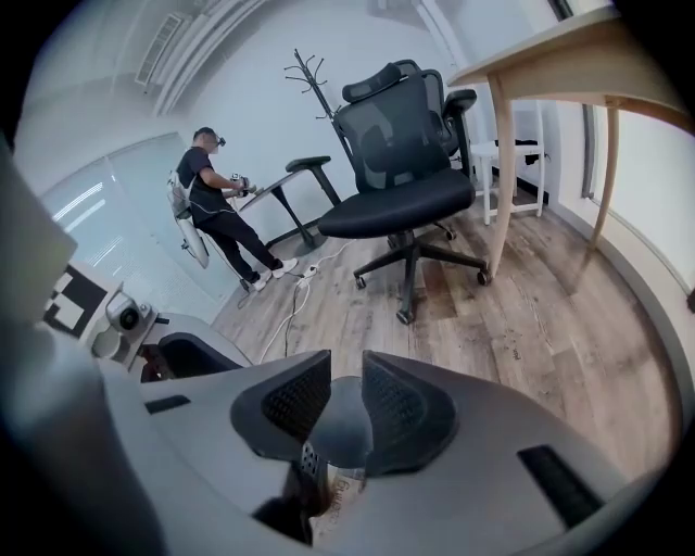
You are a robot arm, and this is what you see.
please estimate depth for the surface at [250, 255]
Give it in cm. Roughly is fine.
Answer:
The surface at [250, 255] is at a depth of 225 cm.
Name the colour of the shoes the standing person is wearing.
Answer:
White
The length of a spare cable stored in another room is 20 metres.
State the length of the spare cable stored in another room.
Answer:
The spare cable is 20 metres long.
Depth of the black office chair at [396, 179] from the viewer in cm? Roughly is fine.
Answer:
The camera is separated from the black office chair at [396, 179] by 72 cm.
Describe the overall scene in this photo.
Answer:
A wide-angle view shows a room with wood-look flooring and pale walls, with a dark gripper in the foreground. A black mesh office chair stands near a light wooden table, and a coat rack is behind it. On the left, a person in dark clothes and a cap stands by a small table, with cables running across the floor.
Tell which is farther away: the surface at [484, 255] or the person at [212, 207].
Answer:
Of the two, the surface at [484, 255] and the person at [212, 207], the farther is the person at [212, 207].
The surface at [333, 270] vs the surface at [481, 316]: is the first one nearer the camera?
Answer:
No
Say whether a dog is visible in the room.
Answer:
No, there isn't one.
